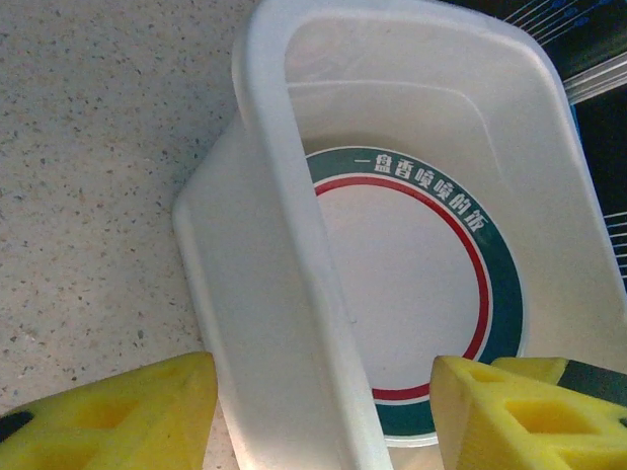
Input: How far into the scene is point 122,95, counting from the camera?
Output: 26.7 centimetres, roughly.
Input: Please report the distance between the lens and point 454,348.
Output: 23.5 centimetres or so.
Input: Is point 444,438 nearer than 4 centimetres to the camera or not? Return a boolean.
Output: False
